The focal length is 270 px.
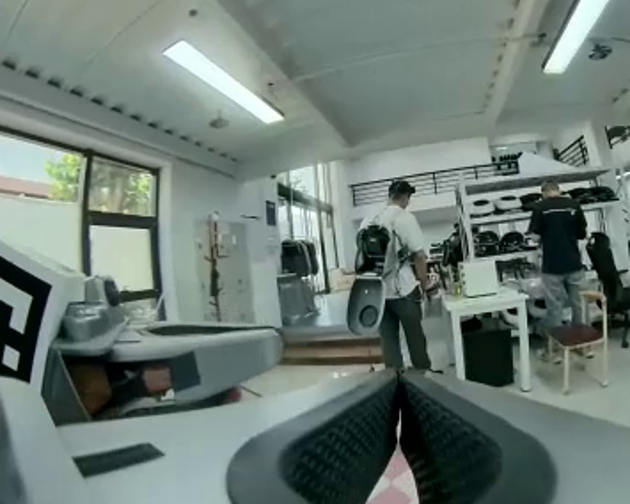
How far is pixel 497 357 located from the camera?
68.69 inches

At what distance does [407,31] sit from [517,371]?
305.1cm

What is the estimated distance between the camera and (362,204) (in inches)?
217.26

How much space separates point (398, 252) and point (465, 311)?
2.145 feet

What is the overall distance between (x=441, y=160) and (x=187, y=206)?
16.290ft

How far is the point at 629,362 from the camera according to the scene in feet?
3.725

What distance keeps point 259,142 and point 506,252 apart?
343.2 centimetres

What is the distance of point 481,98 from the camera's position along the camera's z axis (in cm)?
237.7

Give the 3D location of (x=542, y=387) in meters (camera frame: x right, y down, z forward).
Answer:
(1.650, 1.116, 1.465)

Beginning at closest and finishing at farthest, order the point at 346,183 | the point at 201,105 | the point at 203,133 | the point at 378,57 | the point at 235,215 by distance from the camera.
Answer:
the point at 378,57, the point at 201,105, the point at 203,133, the point at 235,215, the point at 346,183

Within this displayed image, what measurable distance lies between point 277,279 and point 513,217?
3530 mm

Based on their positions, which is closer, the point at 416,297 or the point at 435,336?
the point at 416,297

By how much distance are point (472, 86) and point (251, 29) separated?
2.196 metres

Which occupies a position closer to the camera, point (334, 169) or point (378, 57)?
point (378, 57)

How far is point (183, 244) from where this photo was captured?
3.285m

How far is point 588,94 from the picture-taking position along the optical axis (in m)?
1.849

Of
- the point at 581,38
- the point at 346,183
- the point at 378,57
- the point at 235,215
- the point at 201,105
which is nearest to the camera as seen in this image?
the point at 581,38

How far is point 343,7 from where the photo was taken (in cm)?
145.7

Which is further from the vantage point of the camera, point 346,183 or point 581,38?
point 346,183

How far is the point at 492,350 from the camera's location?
1763 mm

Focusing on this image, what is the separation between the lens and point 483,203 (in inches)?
95.43

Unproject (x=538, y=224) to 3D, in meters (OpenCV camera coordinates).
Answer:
(1.858, -0.219, 1.737)

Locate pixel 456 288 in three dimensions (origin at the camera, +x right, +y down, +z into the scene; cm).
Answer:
(110.6, 30.9, 192.2)
